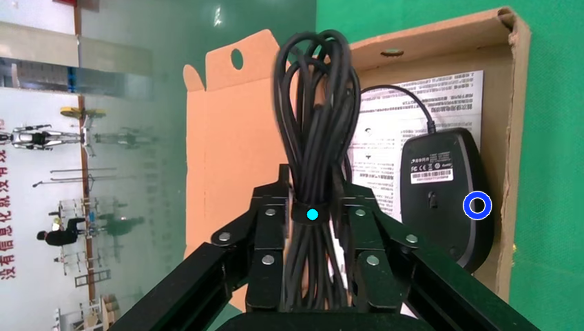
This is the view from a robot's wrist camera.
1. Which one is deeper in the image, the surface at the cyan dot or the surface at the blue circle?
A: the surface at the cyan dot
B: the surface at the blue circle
B
